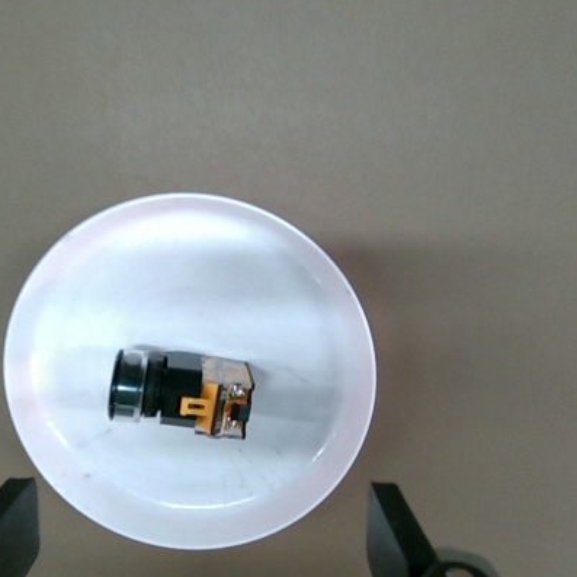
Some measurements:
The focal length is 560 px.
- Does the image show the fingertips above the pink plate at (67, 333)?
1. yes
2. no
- 2. no
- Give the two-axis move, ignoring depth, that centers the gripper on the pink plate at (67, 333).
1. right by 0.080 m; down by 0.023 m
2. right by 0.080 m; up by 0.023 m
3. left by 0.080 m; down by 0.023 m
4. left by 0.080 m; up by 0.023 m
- 4. left by 0.080 m; up by 0.023 m
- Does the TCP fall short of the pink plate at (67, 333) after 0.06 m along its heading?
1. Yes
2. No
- 1. Yes
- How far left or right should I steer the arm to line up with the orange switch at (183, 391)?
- left by 0.017 m
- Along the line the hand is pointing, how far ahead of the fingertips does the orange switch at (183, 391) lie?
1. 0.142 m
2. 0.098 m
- 2. 0.098 m
